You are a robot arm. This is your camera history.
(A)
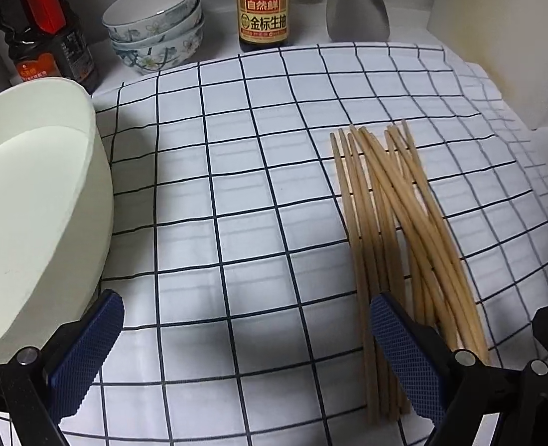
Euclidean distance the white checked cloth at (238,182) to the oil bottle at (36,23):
30.4 cm.
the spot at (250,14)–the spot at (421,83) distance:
22.2 cm.
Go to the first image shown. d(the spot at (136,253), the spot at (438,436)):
21.6 cm.
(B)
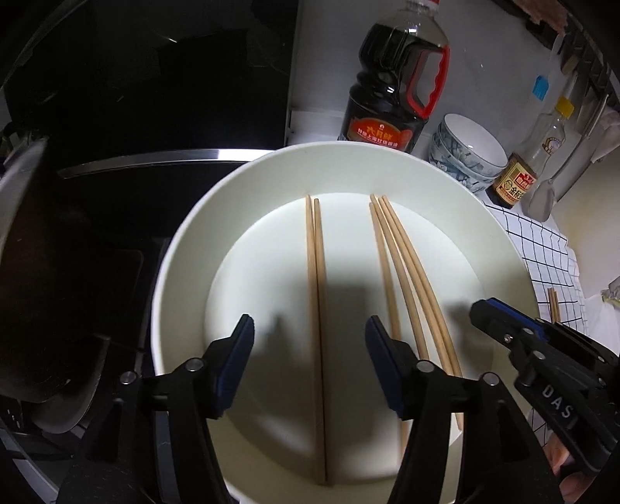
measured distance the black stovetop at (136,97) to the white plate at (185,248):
25.1 cm.
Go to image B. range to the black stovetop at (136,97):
18.8 cm.
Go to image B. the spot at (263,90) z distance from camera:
21.1 cm.
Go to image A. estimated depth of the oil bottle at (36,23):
21.0 cm.
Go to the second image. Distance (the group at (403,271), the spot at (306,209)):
10.3 cm.
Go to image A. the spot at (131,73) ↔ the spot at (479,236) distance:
43.2 cm.
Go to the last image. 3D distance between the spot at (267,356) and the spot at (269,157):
14.6 cm.
